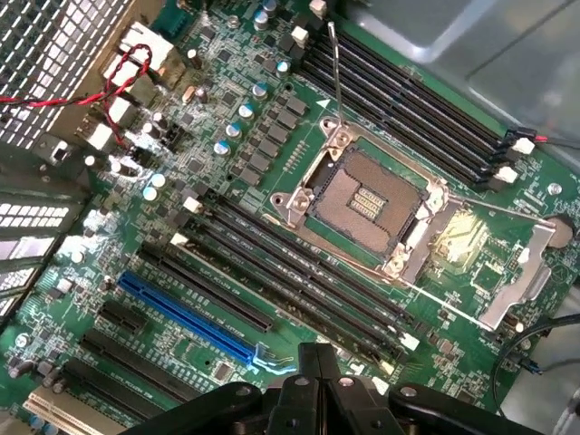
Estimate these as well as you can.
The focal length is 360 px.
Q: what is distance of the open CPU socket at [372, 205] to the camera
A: I'd say 0.223 meters.
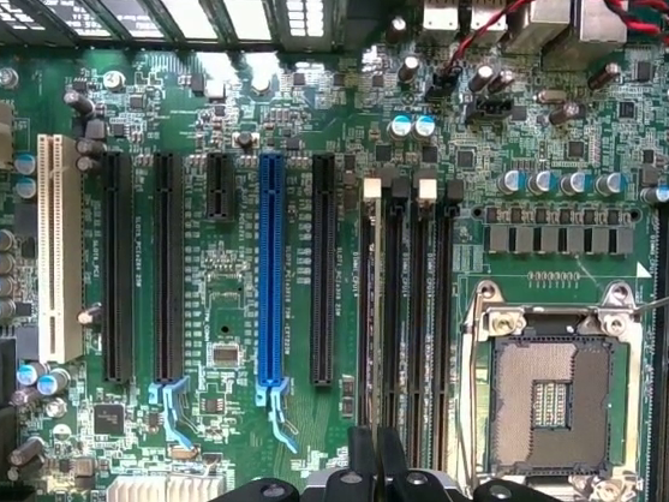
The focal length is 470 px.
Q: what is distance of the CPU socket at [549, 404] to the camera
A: I'd say 0.195 meters.
